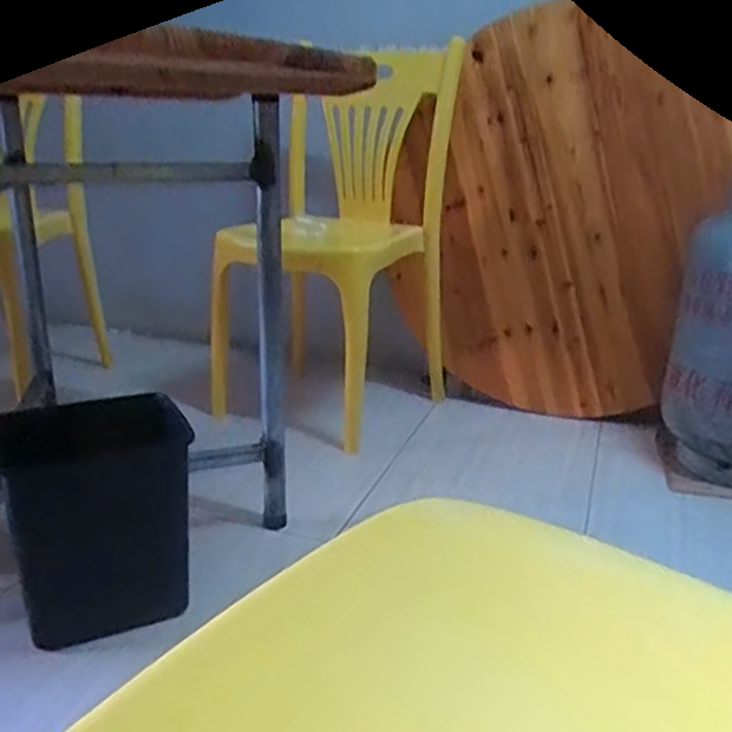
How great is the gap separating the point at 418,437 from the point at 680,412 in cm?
55.9

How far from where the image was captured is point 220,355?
169.8 centimetres

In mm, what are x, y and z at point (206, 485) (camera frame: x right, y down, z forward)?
(-284, 213, 1325)

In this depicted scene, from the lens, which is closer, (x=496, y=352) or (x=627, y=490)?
(x=627, y=490)

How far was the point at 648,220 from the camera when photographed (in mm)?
1759

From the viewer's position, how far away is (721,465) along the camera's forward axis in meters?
1.467

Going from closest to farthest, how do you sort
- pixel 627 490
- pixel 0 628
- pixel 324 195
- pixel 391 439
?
pixel 0 628
pixel 627 490
pixel 391 439
pixel 324 195

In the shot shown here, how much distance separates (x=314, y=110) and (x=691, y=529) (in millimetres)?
1269

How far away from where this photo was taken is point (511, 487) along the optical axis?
1.523 metres

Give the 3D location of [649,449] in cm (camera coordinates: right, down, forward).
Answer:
(64.2, 18.8, 168.8)

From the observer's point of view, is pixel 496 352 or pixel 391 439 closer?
pixel 391 439

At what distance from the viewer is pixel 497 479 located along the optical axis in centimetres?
154.7

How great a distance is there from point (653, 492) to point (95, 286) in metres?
1.284

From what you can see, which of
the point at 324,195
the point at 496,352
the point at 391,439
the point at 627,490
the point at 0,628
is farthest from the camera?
the point at 324,195

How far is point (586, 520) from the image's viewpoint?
1404 mm

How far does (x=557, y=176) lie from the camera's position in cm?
178.4

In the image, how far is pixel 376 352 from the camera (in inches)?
77.53

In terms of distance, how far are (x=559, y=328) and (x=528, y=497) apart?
1.719 feet

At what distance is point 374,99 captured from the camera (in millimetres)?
1757

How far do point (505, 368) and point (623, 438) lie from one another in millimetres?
329

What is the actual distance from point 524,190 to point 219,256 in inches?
29.46

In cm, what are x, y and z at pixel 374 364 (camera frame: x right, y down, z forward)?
(2.4, -0.5, 200.1)

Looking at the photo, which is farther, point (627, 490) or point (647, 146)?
point (647, 146)
